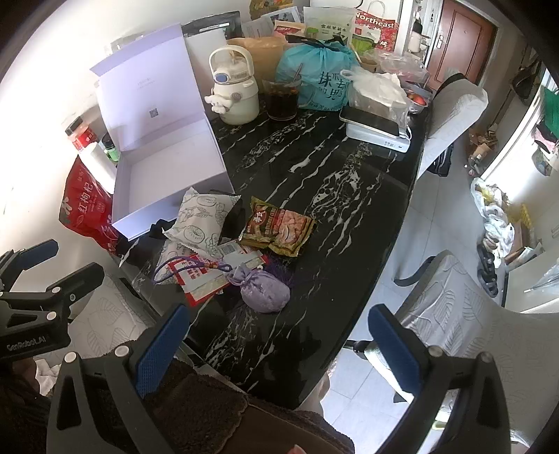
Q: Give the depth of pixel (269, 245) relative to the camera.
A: 308 mm
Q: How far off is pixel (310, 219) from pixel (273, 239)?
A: 66 mm
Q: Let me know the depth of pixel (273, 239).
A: 311 mm
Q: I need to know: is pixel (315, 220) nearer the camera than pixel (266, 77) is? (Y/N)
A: Y
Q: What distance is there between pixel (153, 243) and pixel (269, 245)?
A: 199 mm
